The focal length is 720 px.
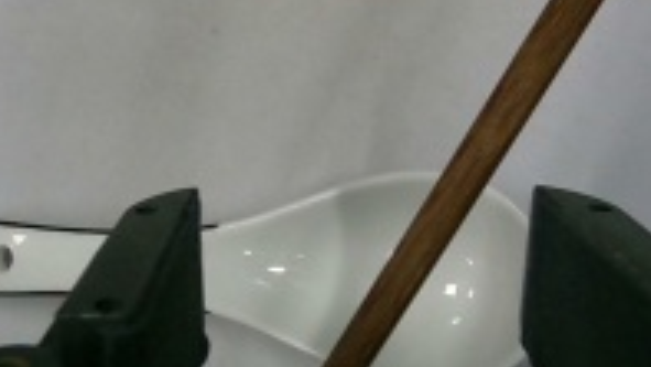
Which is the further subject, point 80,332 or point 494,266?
point 494,266

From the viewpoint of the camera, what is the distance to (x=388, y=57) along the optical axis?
0.161 metres

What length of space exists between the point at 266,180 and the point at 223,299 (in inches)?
1.13

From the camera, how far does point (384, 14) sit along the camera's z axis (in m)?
0.162

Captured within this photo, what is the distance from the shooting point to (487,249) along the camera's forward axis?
5.37 inches

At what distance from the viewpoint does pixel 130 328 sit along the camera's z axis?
0.068m

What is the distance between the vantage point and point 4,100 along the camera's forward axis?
0.174 meters

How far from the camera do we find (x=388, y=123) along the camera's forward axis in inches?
6.27

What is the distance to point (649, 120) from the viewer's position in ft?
0.496

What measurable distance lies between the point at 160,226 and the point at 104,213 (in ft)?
0.275

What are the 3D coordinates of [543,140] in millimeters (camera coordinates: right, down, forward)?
(46, -9, 154)

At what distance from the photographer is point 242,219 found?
0.161 m

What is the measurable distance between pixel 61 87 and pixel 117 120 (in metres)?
0.017

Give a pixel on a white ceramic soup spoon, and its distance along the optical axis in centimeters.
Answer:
[335,276], 15.0 centimeters

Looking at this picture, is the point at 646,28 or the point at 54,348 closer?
the point at 54,348

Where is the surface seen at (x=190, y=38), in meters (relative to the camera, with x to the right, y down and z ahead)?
(-0.032, -0.034, 0.168)

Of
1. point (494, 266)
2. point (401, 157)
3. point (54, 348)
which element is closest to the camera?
point (54, 348)

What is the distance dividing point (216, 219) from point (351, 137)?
0.118 feet

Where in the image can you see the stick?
(484, 143)
